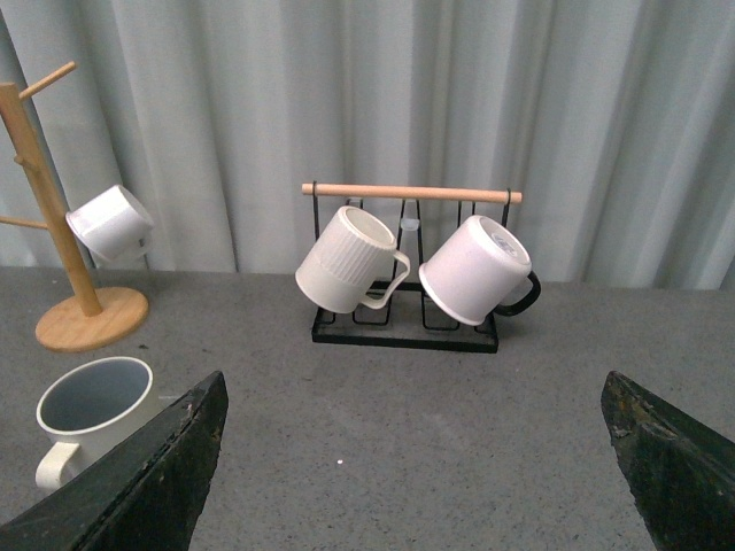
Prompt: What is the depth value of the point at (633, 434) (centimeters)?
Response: 8.8

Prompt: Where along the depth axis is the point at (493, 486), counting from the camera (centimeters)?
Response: 39.1

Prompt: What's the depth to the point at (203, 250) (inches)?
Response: 27.3

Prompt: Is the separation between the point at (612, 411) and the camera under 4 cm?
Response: no

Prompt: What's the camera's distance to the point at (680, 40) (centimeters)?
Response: 54.0

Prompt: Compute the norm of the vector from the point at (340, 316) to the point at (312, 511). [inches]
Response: 10.7

